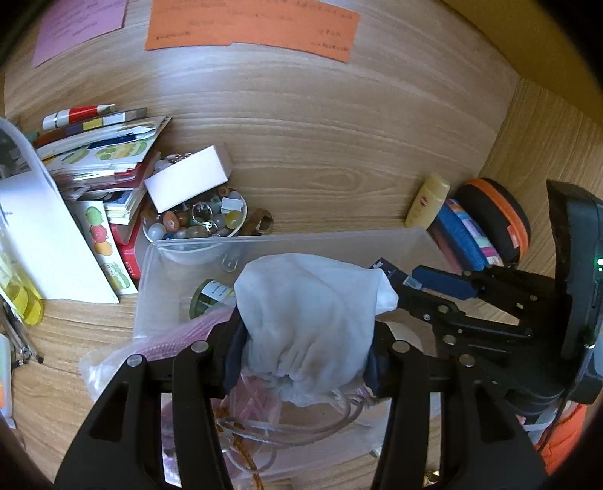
Between the wooden desk at (339,124) and the white box at (188,176), the one more in the foreground is the white box.
The z-distance from the camera to the white cloth pouch at (309,320) is 0.09 m.
From the lens, the point at (171,362) is about 0.07 m away.
